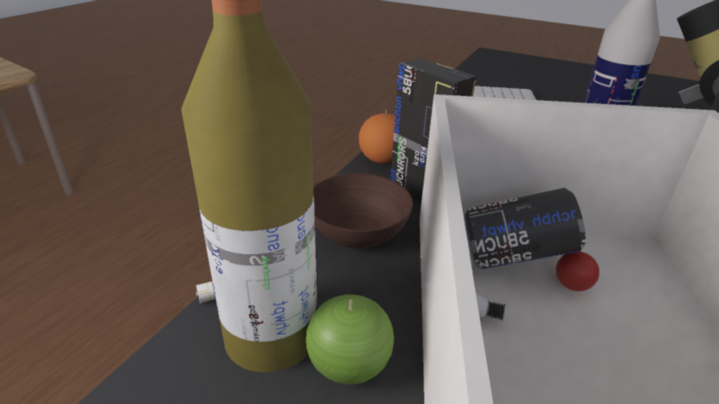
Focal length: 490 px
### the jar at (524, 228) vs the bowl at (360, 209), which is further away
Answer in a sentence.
The bowl is the farther one.

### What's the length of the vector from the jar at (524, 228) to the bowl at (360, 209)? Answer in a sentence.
It's about 218 mm.

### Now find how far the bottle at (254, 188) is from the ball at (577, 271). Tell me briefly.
Best guess: 350 mm.

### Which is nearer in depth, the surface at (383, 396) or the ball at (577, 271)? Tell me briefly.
The surface at (383, 396), I think.

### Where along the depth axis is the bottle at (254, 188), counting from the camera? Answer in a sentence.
It's about 328 mm away.

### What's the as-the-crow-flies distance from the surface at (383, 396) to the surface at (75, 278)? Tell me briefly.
Close to 1357 mm.

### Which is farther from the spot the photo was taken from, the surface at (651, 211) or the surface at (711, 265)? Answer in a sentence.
The surface at (651, 211) is further away.

